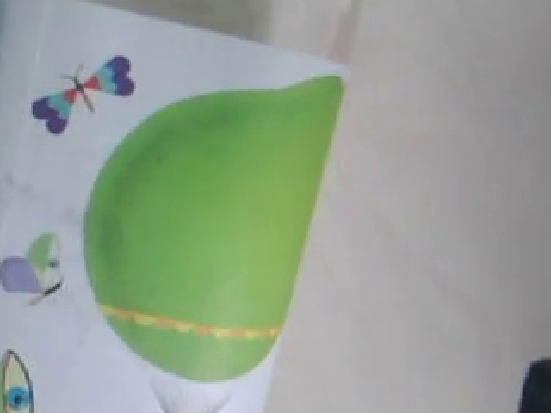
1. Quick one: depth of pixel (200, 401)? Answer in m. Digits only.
0.130
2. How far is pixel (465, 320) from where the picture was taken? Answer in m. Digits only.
0.196
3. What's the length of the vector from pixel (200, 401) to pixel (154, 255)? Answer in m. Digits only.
0.024
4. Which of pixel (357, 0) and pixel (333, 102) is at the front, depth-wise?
pixel (333, 102)
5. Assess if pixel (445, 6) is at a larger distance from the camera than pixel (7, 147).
Yes.
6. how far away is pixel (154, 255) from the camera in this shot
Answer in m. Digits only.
0.123
